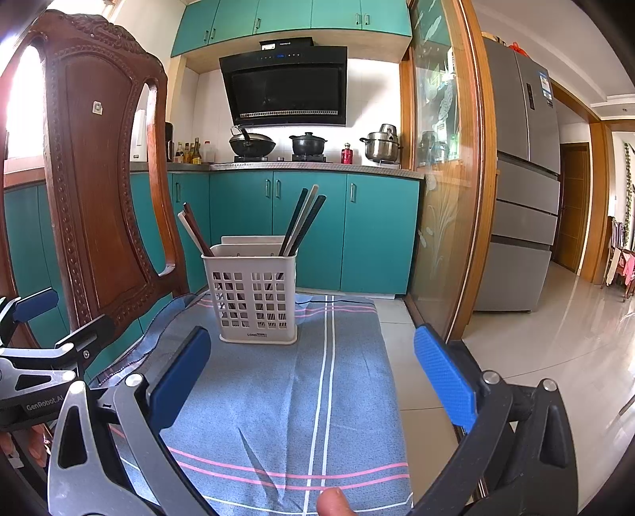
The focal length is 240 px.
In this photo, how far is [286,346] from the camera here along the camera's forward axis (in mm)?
375

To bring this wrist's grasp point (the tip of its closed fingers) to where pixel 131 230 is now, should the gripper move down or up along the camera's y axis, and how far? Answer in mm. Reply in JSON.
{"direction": "up", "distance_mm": 82}

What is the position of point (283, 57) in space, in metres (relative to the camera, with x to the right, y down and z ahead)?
(-0.204, -1.330, 1.203)

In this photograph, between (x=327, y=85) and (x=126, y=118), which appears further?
(x=327, y=85)

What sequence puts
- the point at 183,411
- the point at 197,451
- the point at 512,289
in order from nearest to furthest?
1. the point at 197,451
2. the point at 183,411
3. the point at 512,289

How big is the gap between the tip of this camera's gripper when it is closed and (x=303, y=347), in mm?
265

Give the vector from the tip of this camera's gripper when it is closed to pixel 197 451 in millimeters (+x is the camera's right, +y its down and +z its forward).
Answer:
(-123, 164, 43)

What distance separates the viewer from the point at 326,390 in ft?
0.910

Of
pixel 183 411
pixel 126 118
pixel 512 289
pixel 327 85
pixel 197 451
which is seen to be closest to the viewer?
pixel 197 451

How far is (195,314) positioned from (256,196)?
104.5 centimetres

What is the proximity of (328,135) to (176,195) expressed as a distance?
45.68 inches

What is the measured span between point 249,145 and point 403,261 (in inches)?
46.96

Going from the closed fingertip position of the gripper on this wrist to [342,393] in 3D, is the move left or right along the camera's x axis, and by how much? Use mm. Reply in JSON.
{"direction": "right", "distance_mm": 34}

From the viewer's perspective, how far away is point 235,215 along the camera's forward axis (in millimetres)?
1402

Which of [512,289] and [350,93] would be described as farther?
[350,93]

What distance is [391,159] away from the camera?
156.0 cm

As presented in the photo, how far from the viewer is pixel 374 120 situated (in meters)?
1.600

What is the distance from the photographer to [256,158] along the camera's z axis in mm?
1449

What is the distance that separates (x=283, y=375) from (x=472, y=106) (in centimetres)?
98.8

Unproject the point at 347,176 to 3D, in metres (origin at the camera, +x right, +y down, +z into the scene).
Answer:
(0.177, -0.451, 1.279)

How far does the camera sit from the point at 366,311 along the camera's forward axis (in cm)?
46.3

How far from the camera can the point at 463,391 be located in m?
0.063

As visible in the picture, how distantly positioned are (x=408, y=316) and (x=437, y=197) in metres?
0.668

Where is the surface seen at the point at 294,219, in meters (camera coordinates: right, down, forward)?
(-0.026, -0.050, 0.311)

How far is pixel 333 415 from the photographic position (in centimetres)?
23.6

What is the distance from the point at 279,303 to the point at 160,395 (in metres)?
0.299

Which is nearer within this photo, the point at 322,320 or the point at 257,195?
the point at 322,320
